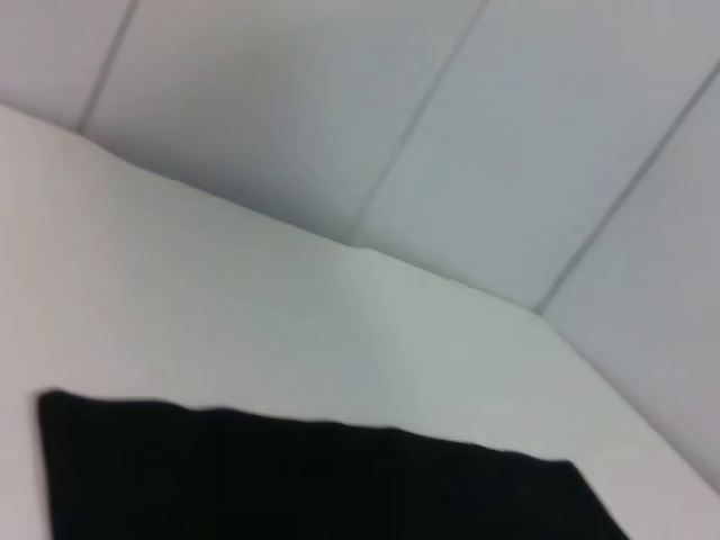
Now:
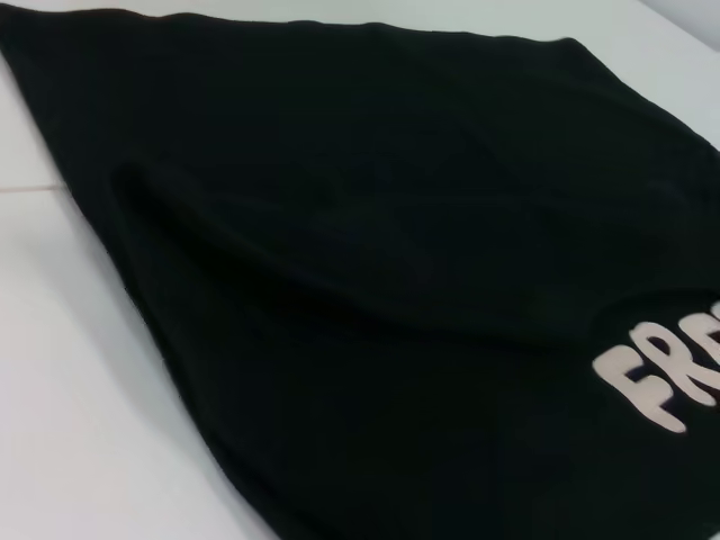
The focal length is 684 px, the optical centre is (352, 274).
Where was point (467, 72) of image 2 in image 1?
[472, 502]
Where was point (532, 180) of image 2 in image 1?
out of view
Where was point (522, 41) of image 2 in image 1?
[525, 461]
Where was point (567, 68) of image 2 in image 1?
[565, 503]
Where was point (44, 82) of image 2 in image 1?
[72, 498]
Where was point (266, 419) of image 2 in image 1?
out of view
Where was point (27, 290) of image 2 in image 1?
out of view
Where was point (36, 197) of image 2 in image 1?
out of view
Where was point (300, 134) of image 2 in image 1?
out of view
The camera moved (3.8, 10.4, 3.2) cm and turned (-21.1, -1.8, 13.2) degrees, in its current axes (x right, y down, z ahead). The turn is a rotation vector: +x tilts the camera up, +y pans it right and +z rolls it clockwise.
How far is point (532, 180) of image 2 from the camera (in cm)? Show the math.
In image 1: out of view, so can't triangulate
Depth by eye ≈ 43.9 cm
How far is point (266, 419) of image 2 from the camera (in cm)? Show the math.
In image 1: out of view, so can't triangulate
Depth by eye ≈ 23.2 cm
